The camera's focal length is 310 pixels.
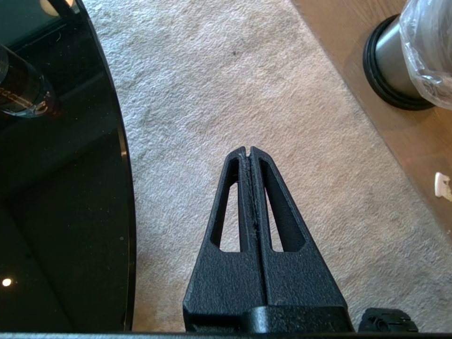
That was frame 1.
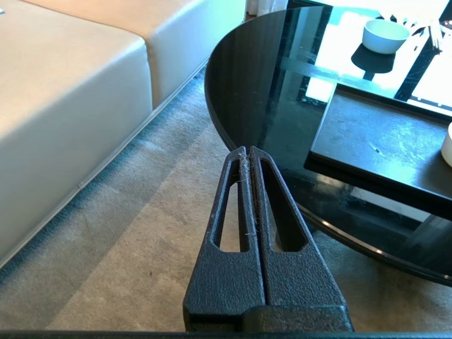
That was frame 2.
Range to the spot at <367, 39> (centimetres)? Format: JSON {"answer_cm": 82.4}
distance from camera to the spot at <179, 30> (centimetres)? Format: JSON {"answer_cm": 101.6}
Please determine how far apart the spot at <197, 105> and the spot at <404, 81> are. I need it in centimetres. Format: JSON {"answer_cm": 82.3}
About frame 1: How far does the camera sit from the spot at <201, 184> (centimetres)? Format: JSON {"answer_cm": 66.3}
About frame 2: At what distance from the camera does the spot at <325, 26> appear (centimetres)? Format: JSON {"answer_cm": 91.5}
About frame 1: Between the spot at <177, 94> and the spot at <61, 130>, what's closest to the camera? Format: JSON {"answer": "spot at <61, 130>"}
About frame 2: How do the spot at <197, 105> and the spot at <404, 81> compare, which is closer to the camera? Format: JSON {"answer": "spot at <404, 81>"}
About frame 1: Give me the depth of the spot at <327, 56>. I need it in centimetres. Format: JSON {"answer_cm": 71.6}
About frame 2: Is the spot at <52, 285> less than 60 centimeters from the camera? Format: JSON {"answer": false}
